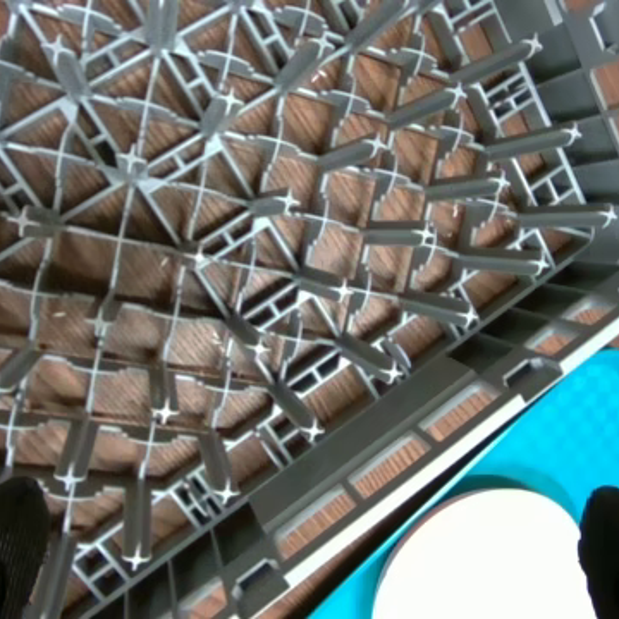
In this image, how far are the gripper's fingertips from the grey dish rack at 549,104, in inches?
About 15 in straight-line.
